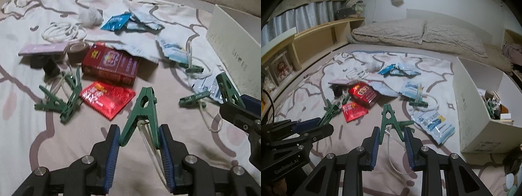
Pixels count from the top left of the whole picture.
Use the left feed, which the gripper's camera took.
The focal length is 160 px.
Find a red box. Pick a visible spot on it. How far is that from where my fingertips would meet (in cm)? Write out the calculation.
Where the fingertips would meet: pixel (137, 131), depth ≈ 13.1 cm
Red box: pixel (110, 64), depth ≈ 24.6 cm
Forward = object depth - fingertip depth = 24.6 - 13.1 = 11.5 cm
Right of the fingertips ≈ -4.2 cm
Down from the fingertips ≈ -7.4 cm
Straight-line distance = √(forward² + right² + down²) = √(11.5² + (-4.2)² + (-7.4)²) = 14.3 cm
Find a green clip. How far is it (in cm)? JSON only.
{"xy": [143, 111], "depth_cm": 12.1}
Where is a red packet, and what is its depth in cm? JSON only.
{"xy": [107, 98], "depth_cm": 22.4}
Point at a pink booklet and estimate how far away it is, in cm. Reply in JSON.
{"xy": [43, 49], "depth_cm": 25.7}
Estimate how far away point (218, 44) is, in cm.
38.4
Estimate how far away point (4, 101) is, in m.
0.183
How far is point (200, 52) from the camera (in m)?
0.373
